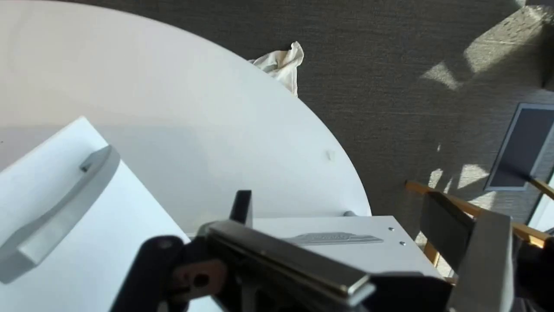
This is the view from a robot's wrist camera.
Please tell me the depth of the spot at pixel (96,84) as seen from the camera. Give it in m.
Its depth is about 0.415 m.

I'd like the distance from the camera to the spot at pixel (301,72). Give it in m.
Approximately 1.217 m.

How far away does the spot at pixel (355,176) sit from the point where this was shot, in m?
Approximately 0.530 m.

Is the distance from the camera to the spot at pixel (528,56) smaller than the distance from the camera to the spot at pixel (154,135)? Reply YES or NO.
NO.

